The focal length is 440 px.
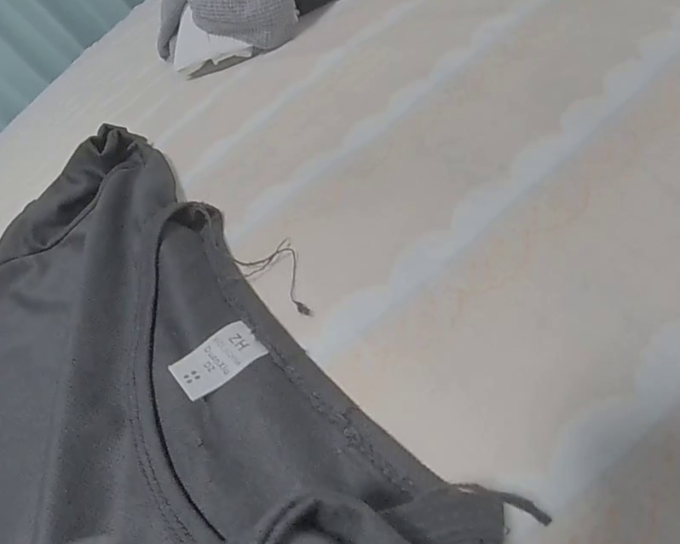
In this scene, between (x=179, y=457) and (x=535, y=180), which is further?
(x=535, y=180)

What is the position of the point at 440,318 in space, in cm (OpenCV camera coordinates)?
(3.1, 1.4, 13.8)

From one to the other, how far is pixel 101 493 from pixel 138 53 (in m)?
0.635

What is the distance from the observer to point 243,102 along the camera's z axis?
281mm

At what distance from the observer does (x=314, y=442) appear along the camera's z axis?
0.123 m

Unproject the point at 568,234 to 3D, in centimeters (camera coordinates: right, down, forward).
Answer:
(7.1, -1.2, 13.9)

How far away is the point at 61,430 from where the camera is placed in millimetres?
138

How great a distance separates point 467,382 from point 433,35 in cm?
19.6

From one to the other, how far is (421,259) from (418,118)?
0.256 feet

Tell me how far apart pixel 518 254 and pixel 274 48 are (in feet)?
0.840

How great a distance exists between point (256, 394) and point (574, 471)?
0.300ft

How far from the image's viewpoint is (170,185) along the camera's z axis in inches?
9.33

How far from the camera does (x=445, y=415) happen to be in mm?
119

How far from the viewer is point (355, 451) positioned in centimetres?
11.8

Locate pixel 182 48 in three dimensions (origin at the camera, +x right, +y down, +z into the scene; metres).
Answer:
(-0.122, -0.195, 0.342)

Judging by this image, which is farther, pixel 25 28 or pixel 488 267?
pixel 25 28

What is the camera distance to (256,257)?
0.184m

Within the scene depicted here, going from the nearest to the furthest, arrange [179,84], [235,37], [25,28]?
[235,37] < [179,84] < [25,28]

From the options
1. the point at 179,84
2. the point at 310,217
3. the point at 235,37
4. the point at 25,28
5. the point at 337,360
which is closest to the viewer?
the point at 337,360

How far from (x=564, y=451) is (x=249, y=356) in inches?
3.81

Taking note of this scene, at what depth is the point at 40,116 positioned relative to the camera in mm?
715

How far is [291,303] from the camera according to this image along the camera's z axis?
16.2 centimetres

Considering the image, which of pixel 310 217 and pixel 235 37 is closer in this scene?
pixel 310 217
